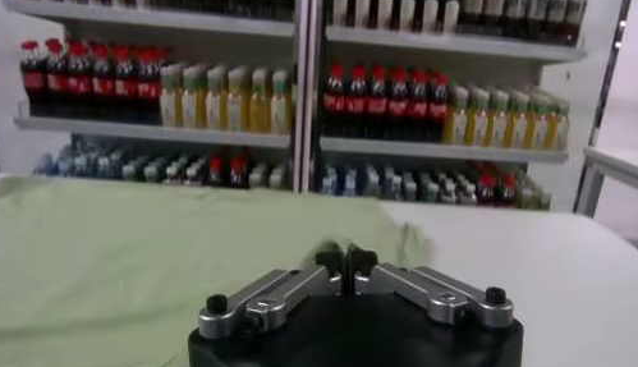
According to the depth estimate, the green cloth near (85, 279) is 1.4ft from the camera.
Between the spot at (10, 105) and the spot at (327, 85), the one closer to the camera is the spot at (327, 85).
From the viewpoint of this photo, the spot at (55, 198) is 2.0ft away.
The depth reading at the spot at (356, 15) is 4.6ft.
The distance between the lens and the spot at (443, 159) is 5.5ft.
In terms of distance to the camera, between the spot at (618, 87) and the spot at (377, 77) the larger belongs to the spot at (618, 87).
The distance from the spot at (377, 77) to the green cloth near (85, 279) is 3.9ft.
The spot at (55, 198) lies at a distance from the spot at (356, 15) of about 3.6ft.
